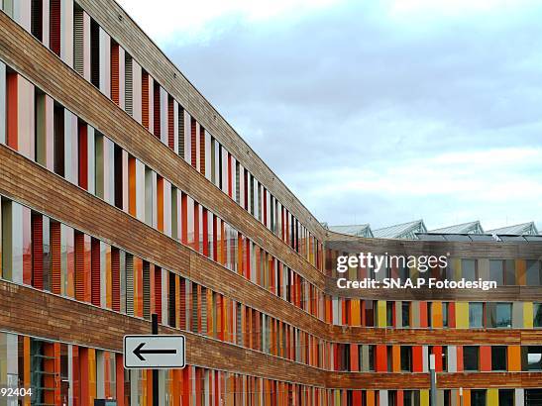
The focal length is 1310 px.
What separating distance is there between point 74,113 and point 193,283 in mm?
16023

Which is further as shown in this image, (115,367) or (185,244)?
(185,244)

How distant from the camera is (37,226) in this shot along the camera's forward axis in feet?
112

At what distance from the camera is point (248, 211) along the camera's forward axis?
6353 centimetres

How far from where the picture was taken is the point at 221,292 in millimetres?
56749

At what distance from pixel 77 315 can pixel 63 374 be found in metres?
1.86

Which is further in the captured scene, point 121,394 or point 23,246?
point 121,394

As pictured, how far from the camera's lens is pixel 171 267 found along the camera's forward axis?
4837cm

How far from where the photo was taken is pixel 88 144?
1514 inches

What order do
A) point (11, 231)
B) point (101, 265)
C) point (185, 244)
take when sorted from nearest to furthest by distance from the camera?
point (11, 231) < point (101, 265) < point (185, 244)

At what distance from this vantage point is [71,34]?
37.4 m

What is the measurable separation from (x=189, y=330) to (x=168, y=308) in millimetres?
3452

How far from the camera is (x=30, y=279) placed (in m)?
33.5

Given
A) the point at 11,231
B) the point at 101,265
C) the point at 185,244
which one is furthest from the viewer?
the point at 185,244

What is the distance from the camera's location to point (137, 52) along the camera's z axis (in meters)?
44.3

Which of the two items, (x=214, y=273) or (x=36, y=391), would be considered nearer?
(x=36, y=391)

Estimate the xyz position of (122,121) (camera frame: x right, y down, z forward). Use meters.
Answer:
(-4.78, -2.63, 42.15)

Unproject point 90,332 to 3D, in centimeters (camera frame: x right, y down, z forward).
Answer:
(-528, 378, 3837)

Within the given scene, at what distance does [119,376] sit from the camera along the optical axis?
41342 mm

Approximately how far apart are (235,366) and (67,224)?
24.2 metres

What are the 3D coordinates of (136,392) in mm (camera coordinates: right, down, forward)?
(-4428, 6235, 43092)

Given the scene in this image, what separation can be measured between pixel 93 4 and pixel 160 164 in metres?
9.33

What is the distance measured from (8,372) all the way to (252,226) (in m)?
33.1
